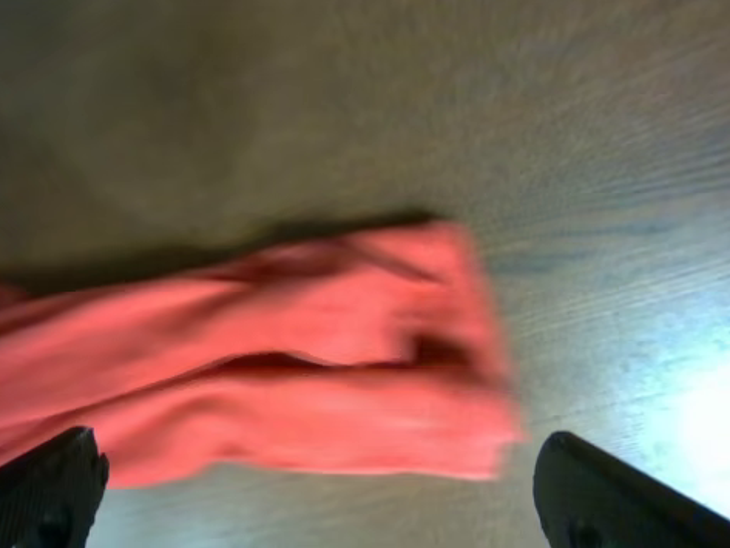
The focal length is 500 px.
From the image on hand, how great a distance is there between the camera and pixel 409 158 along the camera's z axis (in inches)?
9.46

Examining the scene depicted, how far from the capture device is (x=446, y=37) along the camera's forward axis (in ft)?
0.747

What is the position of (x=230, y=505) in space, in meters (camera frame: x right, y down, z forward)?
(-0.081, 0.139, 0.293)

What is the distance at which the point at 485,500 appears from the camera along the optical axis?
27.0 centimetres

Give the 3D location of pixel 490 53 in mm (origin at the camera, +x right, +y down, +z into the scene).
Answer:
(55, -98, 227)

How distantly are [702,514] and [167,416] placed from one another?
9.92 inches

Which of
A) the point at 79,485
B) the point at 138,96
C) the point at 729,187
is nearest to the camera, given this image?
the point at 79,485

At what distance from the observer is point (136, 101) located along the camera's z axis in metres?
0.252

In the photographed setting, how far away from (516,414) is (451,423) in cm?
3.4

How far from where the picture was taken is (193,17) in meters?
0.240

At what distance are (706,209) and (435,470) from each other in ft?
0.574

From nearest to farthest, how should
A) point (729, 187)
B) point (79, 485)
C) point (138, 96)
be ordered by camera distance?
point (79, 485) → point (729, 187) → point (138, 96)

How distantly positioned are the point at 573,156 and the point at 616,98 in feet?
0.095

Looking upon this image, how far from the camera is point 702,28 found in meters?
0.215

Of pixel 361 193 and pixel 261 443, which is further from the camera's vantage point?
pixel 261 443

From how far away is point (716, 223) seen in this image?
0.753 ft

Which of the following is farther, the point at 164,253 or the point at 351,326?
the point at 164,253

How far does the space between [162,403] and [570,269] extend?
0.215m

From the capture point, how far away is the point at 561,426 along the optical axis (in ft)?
0.844

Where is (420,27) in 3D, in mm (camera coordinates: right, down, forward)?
(25, -112, 228)

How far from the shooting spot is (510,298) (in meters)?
0.248

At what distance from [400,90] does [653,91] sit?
0.106 m

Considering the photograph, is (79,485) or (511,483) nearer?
(79,485)
